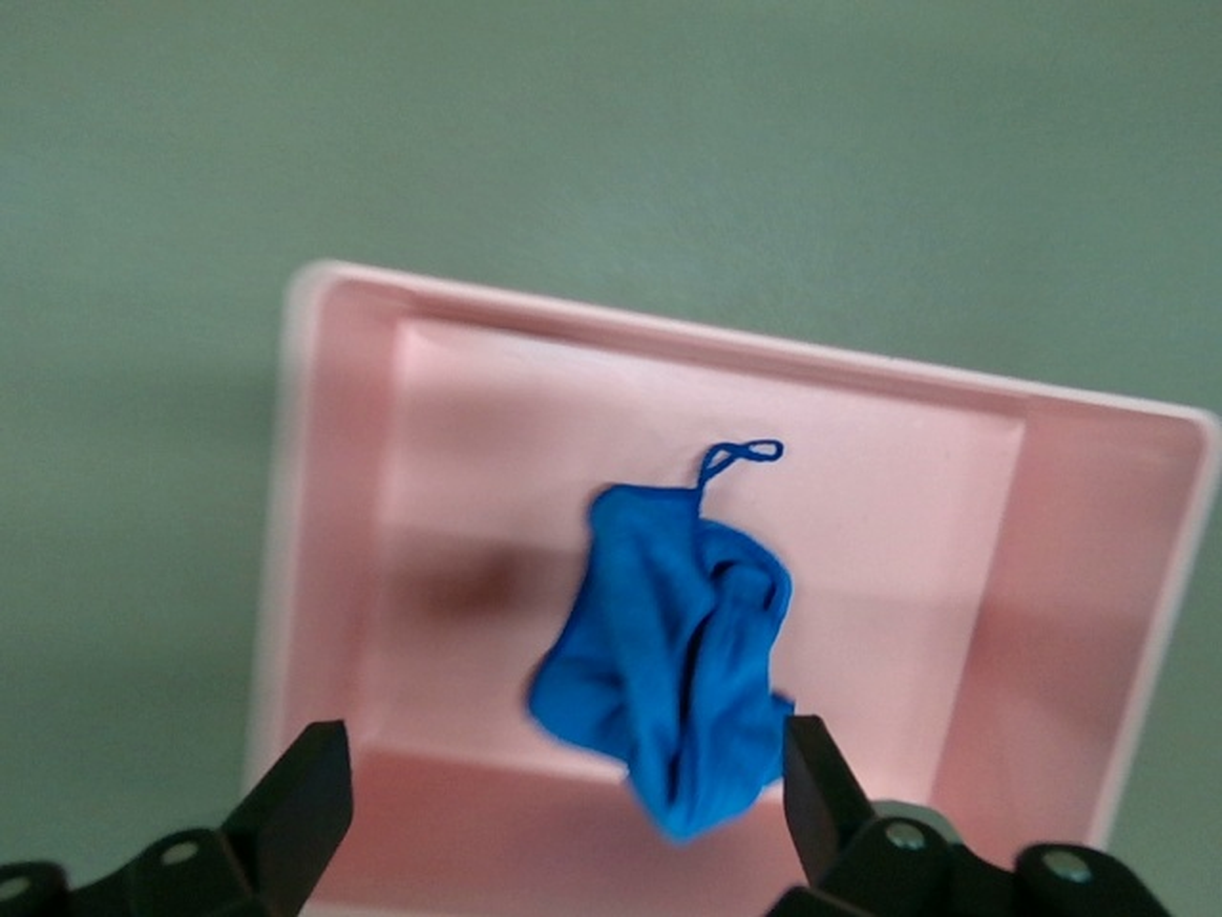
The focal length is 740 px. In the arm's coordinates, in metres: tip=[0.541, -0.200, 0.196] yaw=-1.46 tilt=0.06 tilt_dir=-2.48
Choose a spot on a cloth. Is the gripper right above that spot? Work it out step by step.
Cloth: pixel (652, 679)
Spot straight below the gripper: (576, 520)
Gap right in the image: about 0.030 m
Gap up in the image: about -0.050 m
Image right, in the arm's axes = (cos(yaw), sin(yaw)) = (cos(-1.46), sin(-1.46)) = (0.111, -0.994)
Image up, in the arm's axes = (-sin(yaw), cos(yaw)) = (0.994, 0.111)
Move = gap right * image right + gap up * image up = 0.030 * (0.111, -0.994) + (-0.050) * (0.994, 0.111) = (-0.046, -0.035) m
Goal = tip + move = (0.541, -0.200) + (-0.046, -0.035) = (0.495, -0.235) m
Length of the move = sqrt((-0.046)^2 + (-0.035)^2) = 0.058 m
Lined up (within 0.02 m)? 0.058 >= 0.02, so no
